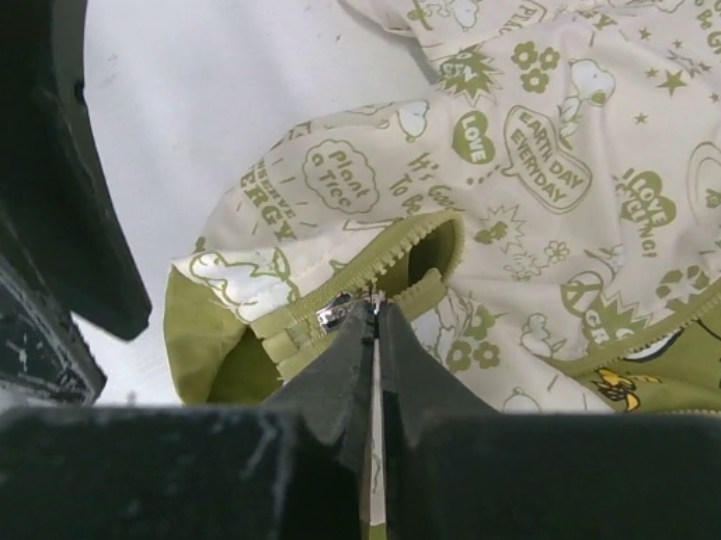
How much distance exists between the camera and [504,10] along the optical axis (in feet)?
1.147

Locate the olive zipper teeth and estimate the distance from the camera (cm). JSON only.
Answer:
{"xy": [418, 240], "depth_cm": 16.2}

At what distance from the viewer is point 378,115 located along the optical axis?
0.316 metres

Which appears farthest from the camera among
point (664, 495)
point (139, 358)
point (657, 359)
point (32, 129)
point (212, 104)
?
point (212, 104)

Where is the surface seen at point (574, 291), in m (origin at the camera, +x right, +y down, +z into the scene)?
(0.118, 0.012, 0.297)

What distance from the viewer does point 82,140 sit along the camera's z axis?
0.565 feet

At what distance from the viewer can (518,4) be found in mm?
352

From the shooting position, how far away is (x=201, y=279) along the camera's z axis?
0.158 m

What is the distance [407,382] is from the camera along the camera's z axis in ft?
0.298

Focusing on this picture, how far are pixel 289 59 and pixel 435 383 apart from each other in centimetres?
34.4

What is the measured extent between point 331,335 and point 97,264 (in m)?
0.086

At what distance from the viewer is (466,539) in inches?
1.19

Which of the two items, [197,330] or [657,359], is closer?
[197,330]

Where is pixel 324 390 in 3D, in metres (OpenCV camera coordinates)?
(-0.006, 0.019, 0.088)

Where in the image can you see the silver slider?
(340, 313)

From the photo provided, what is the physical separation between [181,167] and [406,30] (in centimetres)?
17.6

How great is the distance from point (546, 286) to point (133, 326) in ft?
0.658

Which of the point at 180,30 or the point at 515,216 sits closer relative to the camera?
the point at 515,216

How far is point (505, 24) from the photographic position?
34.1 cm
